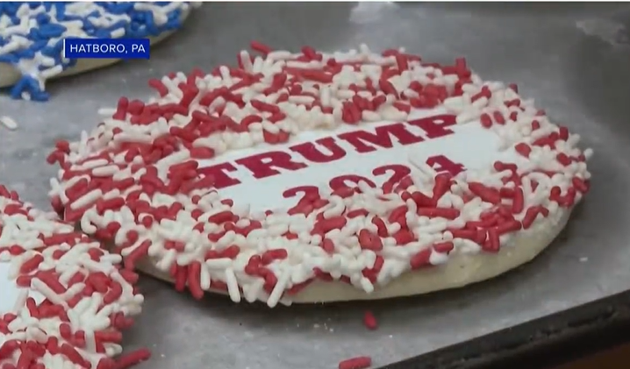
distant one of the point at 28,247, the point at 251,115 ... point at 251,115
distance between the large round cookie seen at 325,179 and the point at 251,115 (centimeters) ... 2.5
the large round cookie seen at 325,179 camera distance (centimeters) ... 25.9
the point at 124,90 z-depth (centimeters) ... 30.7
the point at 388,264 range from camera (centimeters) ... 23.7
